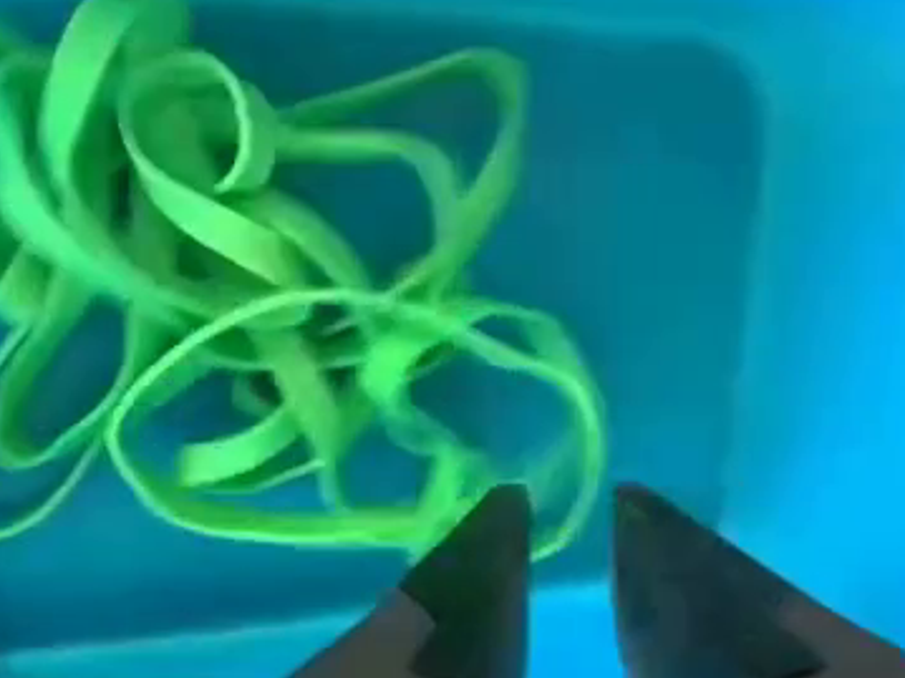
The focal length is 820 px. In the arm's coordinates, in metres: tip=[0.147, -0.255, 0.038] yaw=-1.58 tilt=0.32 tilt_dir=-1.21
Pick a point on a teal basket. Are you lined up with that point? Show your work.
Teal basket: pixel (807, 233)
Going straight down, the gripper lands at: (485, 433)
Error right in the picture: about 0.062 m
Error up in the picture: about 0.036 m
Picture right, in the arm's axes = (cos(yaw), sin(yaw)) = (cos(-1.58), sin(-1.58)) = (-0.009, -1.000)
Picture up, in the arm's axes = (-sin(yaw), cos(yaw)) = (1.000, -0.009)
Move = error right * picture right + error up * picture up = 0.062 * (-0.009, -1.000) + 0.036 * (1.000, -0.009) = (0.035, -0.062) m
Goal = tip + move = (0.147, -0.255) + (0.035, -0.062) = (0.182, -0.317) m
Length of the move = sqrt(0.035^2 + (-0.062)^2) = 0.071 m
Lined up (within 0.02 m)? 0.071 >= 0.02, so no
